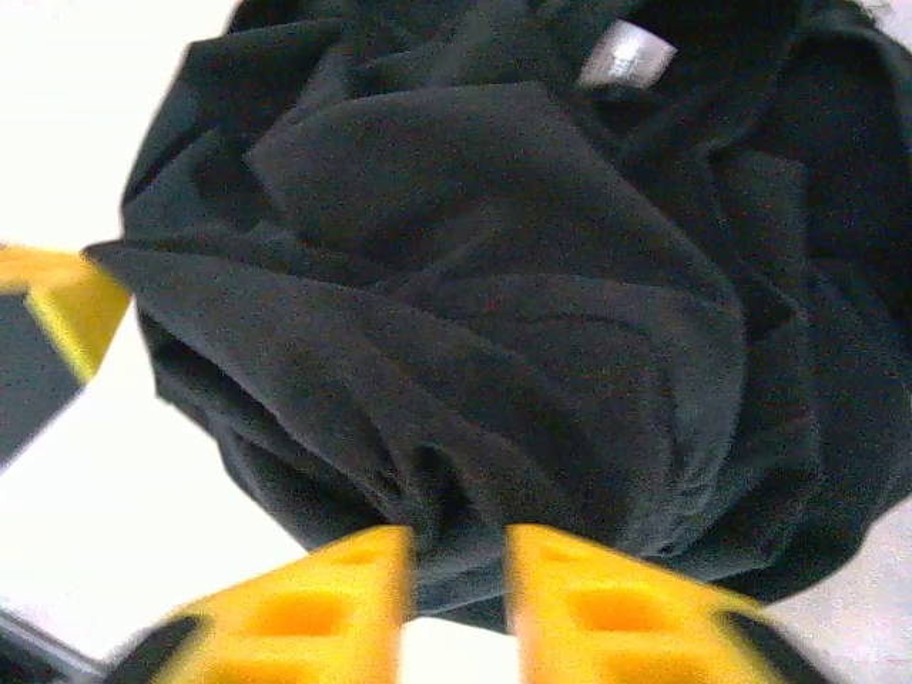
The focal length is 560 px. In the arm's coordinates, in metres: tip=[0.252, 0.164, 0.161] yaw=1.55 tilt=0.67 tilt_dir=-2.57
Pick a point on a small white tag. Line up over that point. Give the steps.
Small white tag: pixel (631, 56)
Spot straight below the gripper: (488, 535)
Gap right in the picture ≈ 0.021 m
Gap up in the picture ≈ 0.141 m
Picture right, in the arm's axes = (cos(yaw), sin(yaw)) = (cos(1.55), sin(1.55)) = (0.021, 1.000)
Picture up, in the arm's axes = (-sin(yaw), cos(yaw)) = (-1.000, 0.021)
Move = gap right × picture right + gap up × picture up = 0.021 × (0.021, 1.000) + 0.141 × (-1.000, 0.021) = (-0.141, 0.024) m
Goal = tip + move = (0.252, 0.164) + (-0.141, 0.024) = (0.111, 0.188) m
Distance to move = √((-0.141)² + 0.024²) = 0.143 m
Lined up before the move (within 0.02 m)? 0.143 ≥ 0.02, so no
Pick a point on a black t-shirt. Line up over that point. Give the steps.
Black t-shirt: pixel (463, 292)
Spot straight below the gripper: (488, 535)
Gap right in the picture ≈ -0.020 m
Gap up in the picture ≈ 0.054 m
Picture right, in the arm's axes = (cos(yaw), sin(yaw)) = (cos(1.55), sin(1.55)) = (0.021, 1.000)
Picture up, in the arm's axes = (-sin(yaw), cos(yaw)) = (-1.000, 0.021)
Move = gap right × picture right + gap up × picture up = -0.020 × (0.021, 1.000) + 0.054 × (-1.000, 0.021) = (-0.054, -0.019) m
Goal = tip + move = (0.252, 0.164) + (-0.054, -0.019) = (0.198, 0.145) m
Distance to move = √((-0.054)² + (-0.019)²) = 0.057 m
Lined up before the move (within 0.02 m)? 0.057 ≥ 0.02, so no
